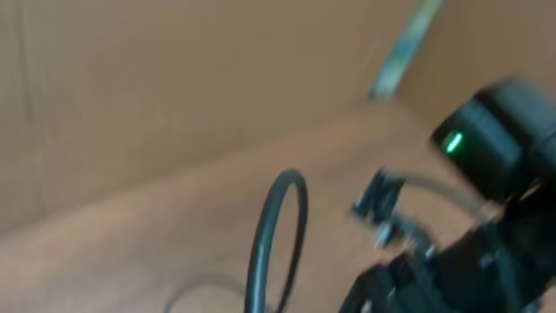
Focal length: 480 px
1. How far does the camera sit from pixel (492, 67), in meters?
0.890 meters
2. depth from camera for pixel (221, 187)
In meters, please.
0.760 meters
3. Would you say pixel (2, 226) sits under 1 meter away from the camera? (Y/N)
Y
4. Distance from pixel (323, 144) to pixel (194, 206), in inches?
11.6 inches
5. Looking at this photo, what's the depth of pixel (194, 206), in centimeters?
71.9 centimeters
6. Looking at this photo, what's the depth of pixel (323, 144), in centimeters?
90.3 centimeters
